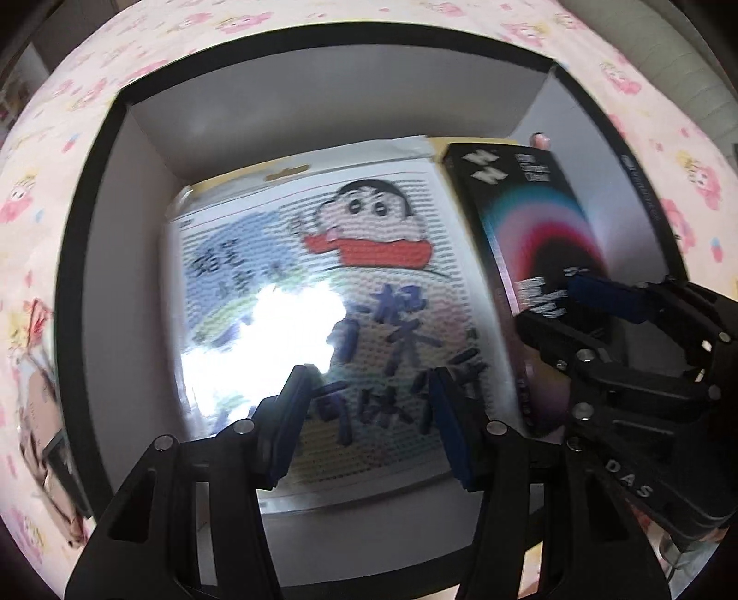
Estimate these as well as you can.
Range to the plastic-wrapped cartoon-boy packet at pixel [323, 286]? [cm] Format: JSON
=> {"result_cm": 13}
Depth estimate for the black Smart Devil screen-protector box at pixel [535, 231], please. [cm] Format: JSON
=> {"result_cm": 15}
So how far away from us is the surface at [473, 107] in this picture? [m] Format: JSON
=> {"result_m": 0.17}
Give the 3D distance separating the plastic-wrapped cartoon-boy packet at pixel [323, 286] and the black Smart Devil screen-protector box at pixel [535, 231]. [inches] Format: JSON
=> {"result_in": 5}
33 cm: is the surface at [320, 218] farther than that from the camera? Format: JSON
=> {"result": false}
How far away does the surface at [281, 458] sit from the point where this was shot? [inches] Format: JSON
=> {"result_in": 3}
